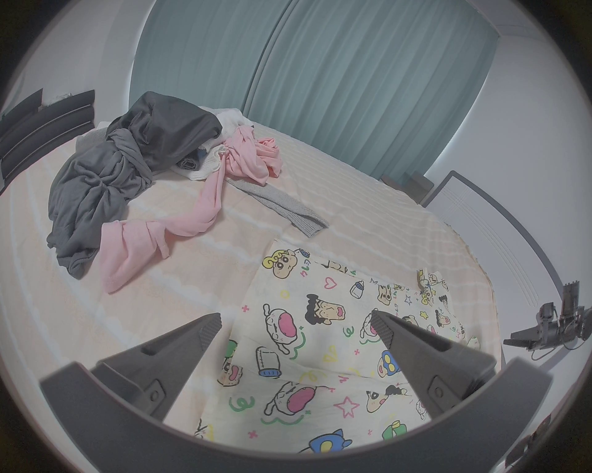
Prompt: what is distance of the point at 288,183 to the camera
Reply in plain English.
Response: Roughly 0.427 meters from the viewpoint.

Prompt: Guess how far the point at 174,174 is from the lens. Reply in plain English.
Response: The point at 174,174 sits about 0.273 meters away.

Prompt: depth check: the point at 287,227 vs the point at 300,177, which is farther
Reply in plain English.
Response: Probably the point at 300,177.

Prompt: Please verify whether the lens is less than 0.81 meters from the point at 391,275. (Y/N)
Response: Y

